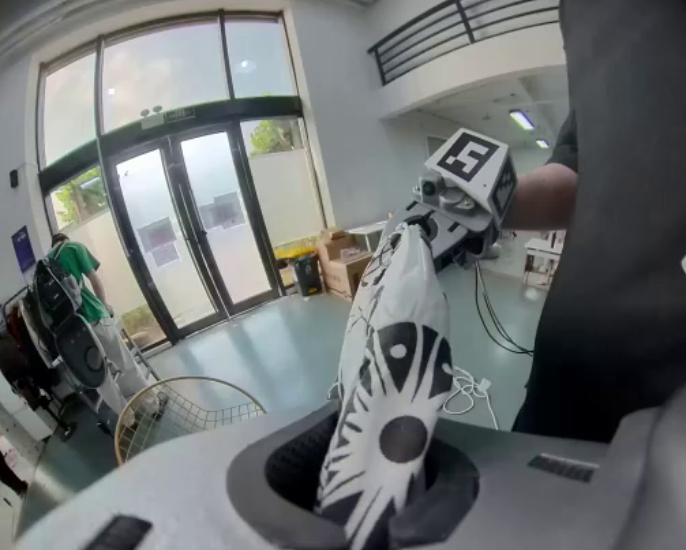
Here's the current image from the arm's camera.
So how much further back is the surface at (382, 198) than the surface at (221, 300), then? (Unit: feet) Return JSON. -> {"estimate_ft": 2.5}
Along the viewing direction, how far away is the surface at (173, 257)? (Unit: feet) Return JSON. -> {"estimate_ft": 7.1}
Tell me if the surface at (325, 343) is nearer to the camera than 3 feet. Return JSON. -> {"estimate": false}
